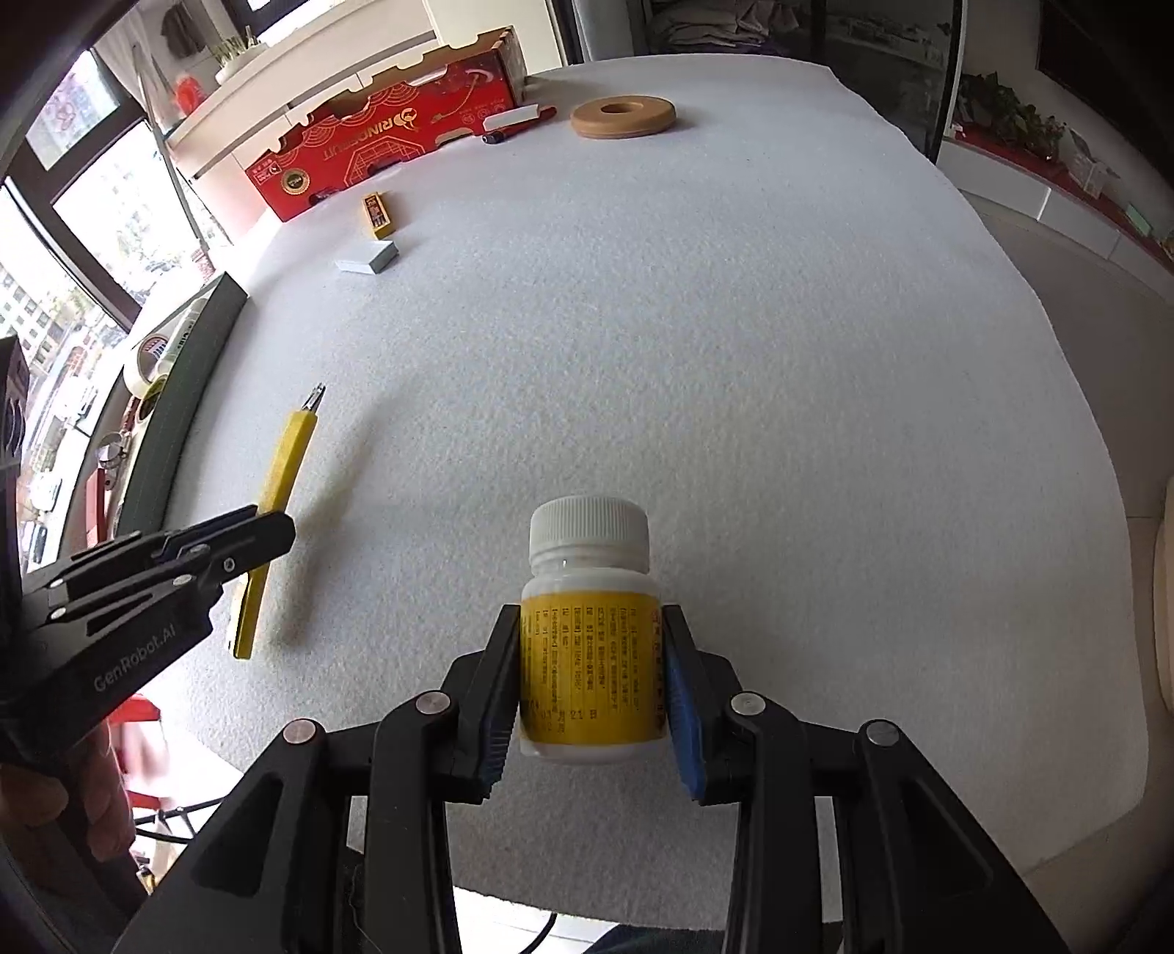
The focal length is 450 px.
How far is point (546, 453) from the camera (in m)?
0.16
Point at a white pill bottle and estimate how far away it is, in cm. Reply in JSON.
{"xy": [593, 664], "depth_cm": 8.9}
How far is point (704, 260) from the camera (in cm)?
18.9
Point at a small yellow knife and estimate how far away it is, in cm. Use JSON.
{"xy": [283, 468], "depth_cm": 15.7}
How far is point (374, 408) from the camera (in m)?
0.19
